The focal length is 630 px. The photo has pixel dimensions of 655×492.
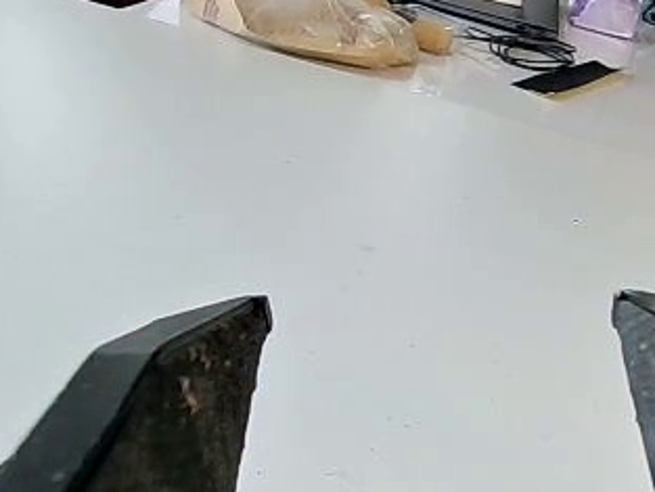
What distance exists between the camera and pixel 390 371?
24.8 centimetres

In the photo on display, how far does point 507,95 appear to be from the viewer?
1.875ft

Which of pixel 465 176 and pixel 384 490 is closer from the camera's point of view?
pixel 384 490

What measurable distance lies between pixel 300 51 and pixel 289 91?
7.4 centimetres

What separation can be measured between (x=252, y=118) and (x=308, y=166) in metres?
0.069

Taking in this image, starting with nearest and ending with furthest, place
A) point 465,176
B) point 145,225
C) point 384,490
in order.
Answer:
point 384,490 → point 145,225 → point 465,176

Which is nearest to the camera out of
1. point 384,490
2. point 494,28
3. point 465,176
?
point 384,490

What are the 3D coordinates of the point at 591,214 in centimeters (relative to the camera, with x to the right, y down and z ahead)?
(17.1, -2.1, 39.2)

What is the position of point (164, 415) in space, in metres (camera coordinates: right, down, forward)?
(-0.017, 0.018, 0.070)

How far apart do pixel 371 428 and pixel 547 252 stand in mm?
175

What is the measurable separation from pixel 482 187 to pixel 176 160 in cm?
18.4

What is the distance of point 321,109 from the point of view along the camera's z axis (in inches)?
18.32

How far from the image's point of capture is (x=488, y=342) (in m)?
0.271

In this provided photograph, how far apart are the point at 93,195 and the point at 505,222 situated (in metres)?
0.220

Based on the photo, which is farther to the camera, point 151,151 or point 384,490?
point 151,151

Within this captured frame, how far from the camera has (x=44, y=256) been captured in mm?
281

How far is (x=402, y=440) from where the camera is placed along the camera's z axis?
0.717 ft

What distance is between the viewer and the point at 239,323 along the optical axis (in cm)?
9.2

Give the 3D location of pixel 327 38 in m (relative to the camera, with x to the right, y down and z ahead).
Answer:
(0.002, -0.174, 0.547)

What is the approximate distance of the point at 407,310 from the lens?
0.283 meters

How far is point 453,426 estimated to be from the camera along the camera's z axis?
0.745 feet

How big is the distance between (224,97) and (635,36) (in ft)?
2.356

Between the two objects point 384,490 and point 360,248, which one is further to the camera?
point 360,248
